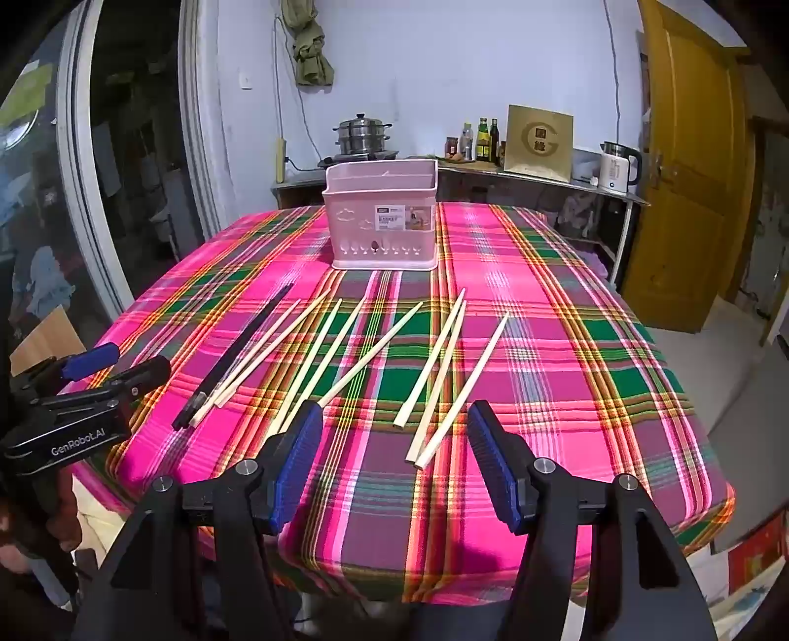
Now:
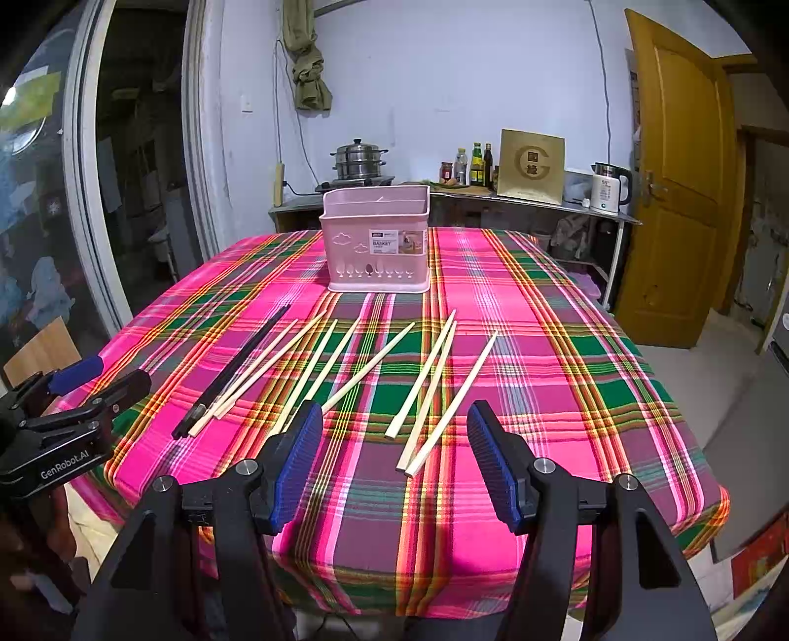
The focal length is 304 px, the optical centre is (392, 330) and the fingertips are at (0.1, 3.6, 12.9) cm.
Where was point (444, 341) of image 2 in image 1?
[454, 322]
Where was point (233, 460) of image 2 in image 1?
[235, 452]
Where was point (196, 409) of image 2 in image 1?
[196, 398]
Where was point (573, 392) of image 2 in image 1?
[587, 379]
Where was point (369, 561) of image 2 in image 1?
[377, 559]
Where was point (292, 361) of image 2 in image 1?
[295, 343]
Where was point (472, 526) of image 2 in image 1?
[484, 521]
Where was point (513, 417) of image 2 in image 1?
[525, 405]
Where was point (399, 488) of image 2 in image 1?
[408, 481]
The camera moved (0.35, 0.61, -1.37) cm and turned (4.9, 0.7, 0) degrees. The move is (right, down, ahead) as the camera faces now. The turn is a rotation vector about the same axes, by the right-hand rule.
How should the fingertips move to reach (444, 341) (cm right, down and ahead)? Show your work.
In image 1: (454, 322)
Lens distortion: small
Without the rotation = (454, 322) rotated by (-4.9, -0.7, 0) degrees = (450, 348)
Disparity in y = 348 - 341 = 7 px, too small to triangulate
Depth ≈ 31.3 cm
Right of the camera = (x - centre x) × depth / focal length = (444 - 392) × 31.3 / 304 = 5.4 cm
Down from the camera = (y - centre y) × depth / focal length = (341 - 330) × 31.3 / 304 = 1.1 cm
Offset = (right, down, depth) - fingertips = (5.4, 1.1, 31.3) - (0.1, 3.6, 12.9) = (5.3, -2.5, 18.4) cm
Would closing now pinch that exact spot? no
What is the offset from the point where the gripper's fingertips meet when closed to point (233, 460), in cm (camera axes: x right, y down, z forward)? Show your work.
In image 1: (235, 452)
Lens distortion: too large to triangulate
Depth ≈ 19.3 cm
Right of the camera ≈ -12.1 cm
Down from the camera ≈ 9.9 cm
Offset = (right, down, depth) - fingertips = (-12.1, 9.9, 19.3) - (0.1, 3.6, 12.9) = (-12.2, 6.3, 6.4) cm
Would closing now pinch that exact spot? no
